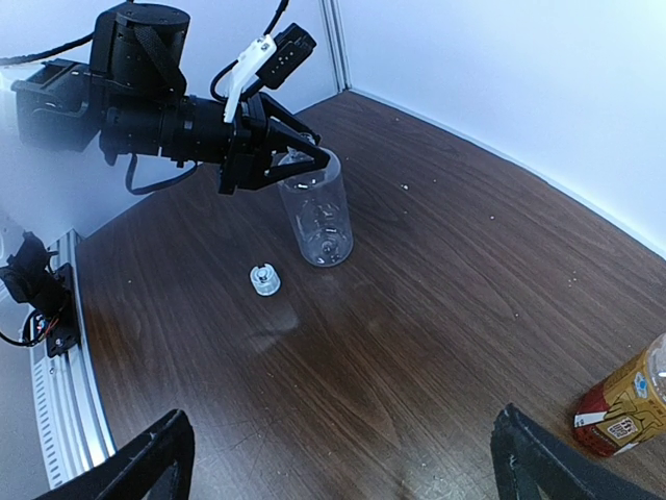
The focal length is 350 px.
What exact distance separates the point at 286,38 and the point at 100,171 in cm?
55.1

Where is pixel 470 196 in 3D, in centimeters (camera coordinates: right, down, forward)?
(19.5, -7.6, 49.2)

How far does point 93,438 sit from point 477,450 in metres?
0.43

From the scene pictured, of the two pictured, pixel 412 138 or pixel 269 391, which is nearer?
pixel 269 391

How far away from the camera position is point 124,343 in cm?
40.8

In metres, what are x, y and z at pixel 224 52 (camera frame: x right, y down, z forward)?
(-0.232, -0.397, 0.619)

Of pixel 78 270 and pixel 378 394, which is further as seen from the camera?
pixel 78 270

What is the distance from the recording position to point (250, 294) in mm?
435

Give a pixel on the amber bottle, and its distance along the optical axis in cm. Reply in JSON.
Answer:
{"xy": [624, 407], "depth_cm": 18.9}

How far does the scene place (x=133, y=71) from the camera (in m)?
0.20

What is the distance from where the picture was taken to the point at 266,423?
32.2 centimetres

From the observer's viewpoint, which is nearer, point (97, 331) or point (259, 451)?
point (259, 451)

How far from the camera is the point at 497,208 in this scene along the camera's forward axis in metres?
0.47

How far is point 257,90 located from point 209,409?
0.32m

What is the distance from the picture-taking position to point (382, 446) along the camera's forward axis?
11.52 inches

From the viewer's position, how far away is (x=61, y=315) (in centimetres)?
44.3

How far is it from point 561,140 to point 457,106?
0.21 metres

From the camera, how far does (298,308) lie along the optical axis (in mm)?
411
